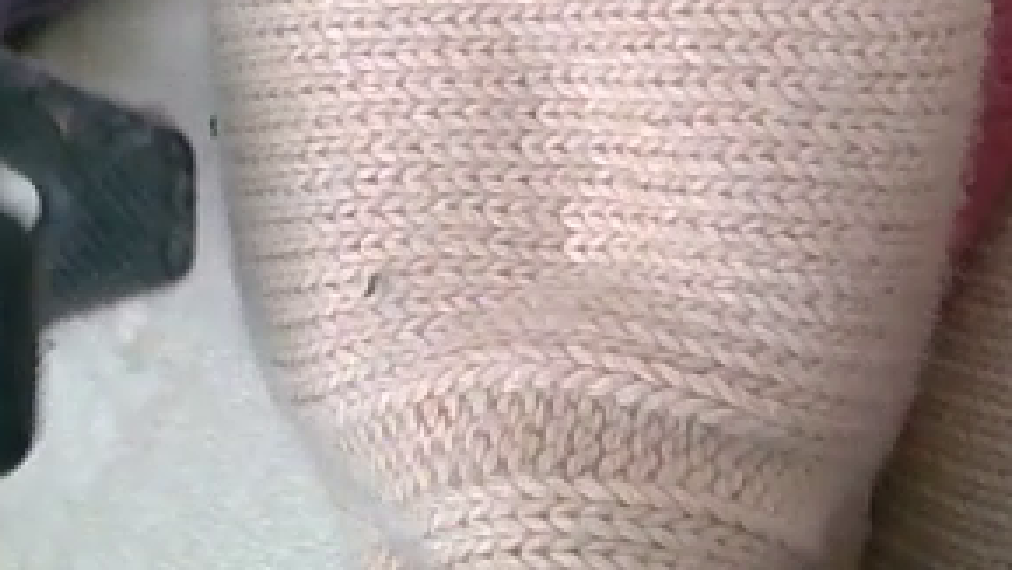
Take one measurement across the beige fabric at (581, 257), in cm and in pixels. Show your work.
True span ~ 4.4 cm
Endpoints: (239, 257), (940, 257)
Span in pixels = 940 - 239 = 701 px
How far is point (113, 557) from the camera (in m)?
0.174
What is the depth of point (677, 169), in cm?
7.9
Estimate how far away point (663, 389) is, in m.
0.077
